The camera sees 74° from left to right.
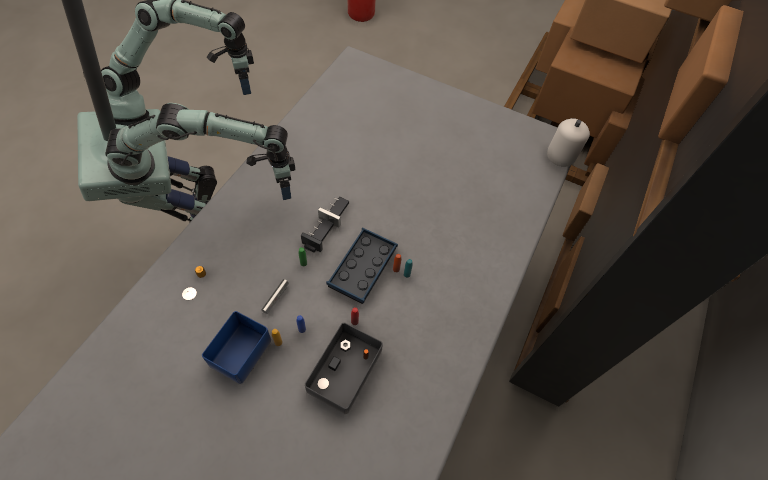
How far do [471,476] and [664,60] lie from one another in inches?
84.45

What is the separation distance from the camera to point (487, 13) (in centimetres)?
380.6

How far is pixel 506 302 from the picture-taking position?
5.486ft

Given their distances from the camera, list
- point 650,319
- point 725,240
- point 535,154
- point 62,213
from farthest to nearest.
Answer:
point 62,213, point 535,154, point 650,319, point 725,240

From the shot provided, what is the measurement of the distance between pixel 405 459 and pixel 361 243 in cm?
68.8

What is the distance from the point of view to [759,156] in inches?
38.70

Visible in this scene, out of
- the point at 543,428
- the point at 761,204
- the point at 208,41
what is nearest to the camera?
the point at 761,204

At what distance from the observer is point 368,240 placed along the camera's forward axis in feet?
5.70

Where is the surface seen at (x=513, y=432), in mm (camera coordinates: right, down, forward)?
(563, 837, 2233)

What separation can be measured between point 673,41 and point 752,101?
187.6cm

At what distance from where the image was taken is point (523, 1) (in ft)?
12.83

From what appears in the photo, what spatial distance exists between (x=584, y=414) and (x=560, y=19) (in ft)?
7.03

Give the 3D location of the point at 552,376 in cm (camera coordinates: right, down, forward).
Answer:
(68.8, 55.8, 209.8)

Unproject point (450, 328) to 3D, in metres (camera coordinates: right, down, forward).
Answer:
(0.209, 0.278, 1.614)

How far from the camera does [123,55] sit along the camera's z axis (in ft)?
5.92

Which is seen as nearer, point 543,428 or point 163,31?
point 543,428

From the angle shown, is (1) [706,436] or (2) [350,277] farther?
(1) [706,436]

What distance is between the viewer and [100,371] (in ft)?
4.87

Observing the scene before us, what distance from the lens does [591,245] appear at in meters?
2.13

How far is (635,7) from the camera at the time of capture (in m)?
2.51

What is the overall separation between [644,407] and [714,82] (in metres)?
1.57

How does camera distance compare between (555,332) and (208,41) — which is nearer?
(555,332)

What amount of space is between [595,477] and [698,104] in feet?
5.14
